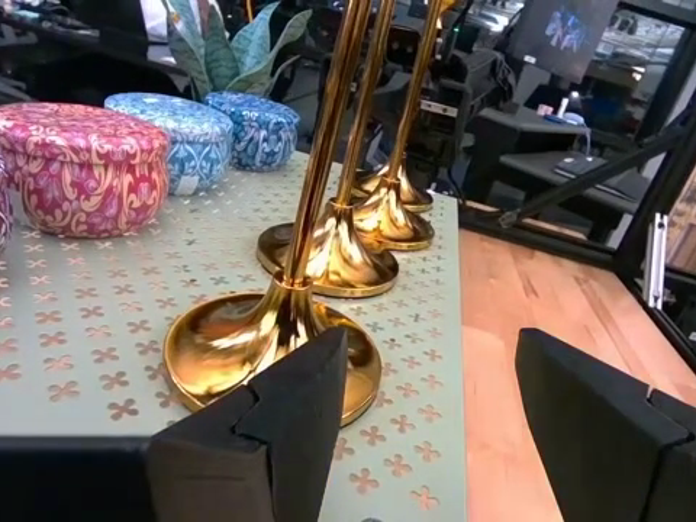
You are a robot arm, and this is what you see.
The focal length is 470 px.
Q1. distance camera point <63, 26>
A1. 202.7 cm from the camera.

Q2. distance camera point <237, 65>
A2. 55.7 cm from the camera.

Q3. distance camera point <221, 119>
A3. 26.6 cm from the camera.

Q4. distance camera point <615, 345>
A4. 52.3 cm from the camera.

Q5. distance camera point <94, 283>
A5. 17.6 cm from the camera.

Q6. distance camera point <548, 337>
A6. 9.5 cm from the camera.

